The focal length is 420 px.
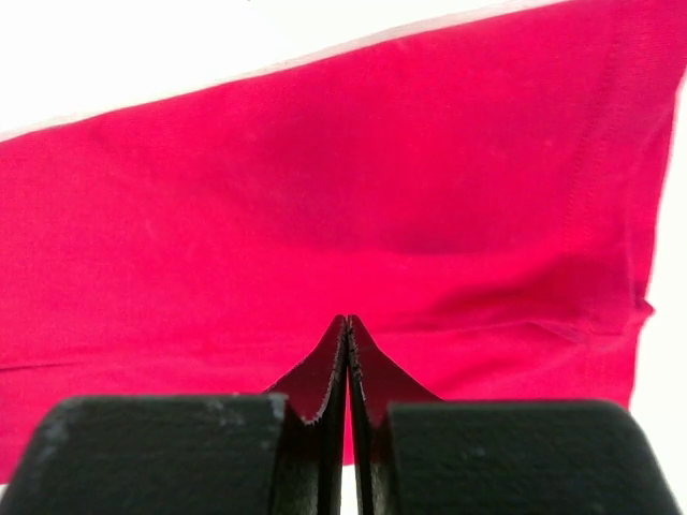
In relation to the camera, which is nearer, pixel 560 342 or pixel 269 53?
pixel 269 53

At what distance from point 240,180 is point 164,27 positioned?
0.057m

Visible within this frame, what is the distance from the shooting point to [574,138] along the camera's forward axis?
0.149 metres

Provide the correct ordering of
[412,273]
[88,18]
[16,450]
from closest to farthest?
[88,18], [412,273], [16,450]

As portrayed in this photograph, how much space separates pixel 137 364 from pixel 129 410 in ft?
0.727

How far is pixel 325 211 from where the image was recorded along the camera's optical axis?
0.172 meters

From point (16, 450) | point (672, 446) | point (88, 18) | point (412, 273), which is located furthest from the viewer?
point (16, 450)

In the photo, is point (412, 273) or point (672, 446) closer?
point (412, 273)

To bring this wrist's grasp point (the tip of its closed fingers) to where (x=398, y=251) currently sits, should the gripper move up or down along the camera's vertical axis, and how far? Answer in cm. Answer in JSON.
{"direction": "up", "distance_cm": 2.3}

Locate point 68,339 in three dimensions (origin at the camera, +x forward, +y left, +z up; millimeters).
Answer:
(219, 149, -40)

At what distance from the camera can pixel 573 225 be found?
0.550ft

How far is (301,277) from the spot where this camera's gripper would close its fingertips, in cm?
4.8

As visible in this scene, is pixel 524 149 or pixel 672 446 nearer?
pixel 524 149

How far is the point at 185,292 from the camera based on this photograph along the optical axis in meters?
0.199

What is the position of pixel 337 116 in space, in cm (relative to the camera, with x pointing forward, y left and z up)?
(15.1, 0.5, 5.3)

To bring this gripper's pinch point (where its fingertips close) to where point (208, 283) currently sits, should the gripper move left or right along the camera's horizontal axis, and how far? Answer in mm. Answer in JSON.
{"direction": "left", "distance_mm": 65}

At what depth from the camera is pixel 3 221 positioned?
0.598 feet

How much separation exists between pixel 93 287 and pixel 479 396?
199 mm

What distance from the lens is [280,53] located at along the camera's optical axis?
0.141 metres

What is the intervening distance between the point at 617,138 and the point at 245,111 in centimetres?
13.3

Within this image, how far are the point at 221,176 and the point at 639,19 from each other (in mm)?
150

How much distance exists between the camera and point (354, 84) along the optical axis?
0.145 m

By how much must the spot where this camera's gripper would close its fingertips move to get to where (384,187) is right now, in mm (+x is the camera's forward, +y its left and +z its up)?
(15, -14, 48)

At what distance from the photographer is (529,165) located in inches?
6.16

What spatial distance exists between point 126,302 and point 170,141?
0.293 feet

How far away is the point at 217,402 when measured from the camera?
1.35 inches

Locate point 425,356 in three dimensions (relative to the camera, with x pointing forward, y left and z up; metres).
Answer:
(0.211, -0.037, -0.046)
